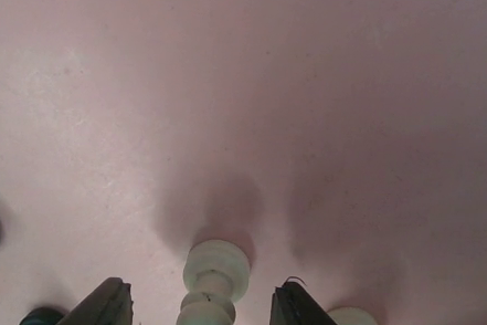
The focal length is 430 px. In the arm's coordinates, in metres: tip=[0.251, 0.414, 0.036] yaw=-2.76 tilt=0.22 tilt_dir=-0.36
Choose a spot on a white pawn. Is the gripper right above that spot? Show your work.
White pawn: pixel (215, 273)
Spot straight below the gripper: (205, 304)
Offset right in the image ≈ 0.001 m
Offset up in the image ≈ 0.004 m
Image right, in the arm's axes = (cos(yaw), sin(yaw)) = (cos(-2.76), sin(-2.76)) = (-0.928, -0.372)
Image up, in the arm's axes = (-sin(yaw), cos(yaw)) = (0.372, -0.928)
Move = offset right · image right + offset up · image up = 0.001 · (-0.928, -0.372) + 0.004 · (0.372, -0.928) = (0.001, -0.004) m
New position = tip + move = (0.251, 0.414) + (0.001, -0.004) = (0.252, 0.410) m
Distance to move = √(0.001² + (-0.004)²) = 0.004 m
Lined up (within 0.02 m)? 0.004 < 0.02, so yes
